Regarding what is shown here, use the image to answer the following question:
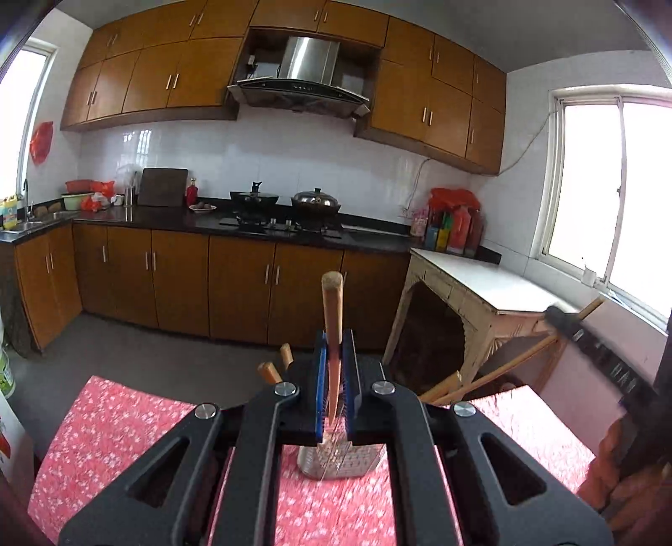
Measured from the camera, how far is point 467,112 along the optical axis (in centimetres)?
144.1

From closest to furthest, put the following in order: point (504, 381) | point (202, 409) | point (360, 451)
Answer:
point (202, 409)
point (360, 451)
point (504, 381)

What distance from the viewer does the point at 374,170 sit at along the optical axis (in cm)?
186.6

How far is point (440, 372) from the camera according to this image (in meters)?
1.312

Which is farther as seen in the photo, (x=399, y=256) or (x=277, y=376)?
(x=399, y=256)

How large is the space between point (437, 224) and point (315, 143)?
1132 mm

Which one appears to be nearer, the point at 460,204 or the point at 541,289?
the point at 541,289

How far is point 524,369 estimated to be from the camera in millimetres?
1256

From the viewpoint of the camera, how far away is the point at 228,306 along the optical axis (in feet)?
4.708

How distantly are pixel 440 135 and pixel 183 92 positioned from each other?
170.7cm

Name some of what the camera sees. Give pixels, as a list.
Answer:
- red floral tablecloth [109, 424]

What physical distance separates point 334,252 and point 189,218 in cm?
91.7

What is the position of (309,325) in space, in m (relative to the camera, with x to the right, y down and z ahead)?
(-0.160, 0.323, 1.572)

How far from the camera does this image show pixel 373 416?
7.0cm

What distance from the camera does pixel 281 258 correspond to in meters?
1.393

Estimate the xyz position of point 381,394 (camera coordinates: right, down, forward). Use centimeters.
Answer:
(1.5, 3.9, 7.5)

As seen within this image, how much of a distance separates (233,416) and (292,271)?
1376 mm

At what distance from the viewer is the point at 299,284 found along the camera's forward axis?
1.462m
